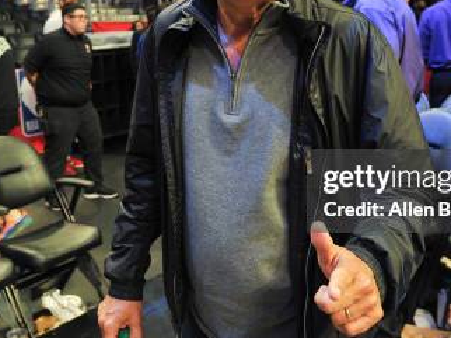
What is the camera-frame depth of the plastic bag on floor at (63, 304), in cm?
304.3
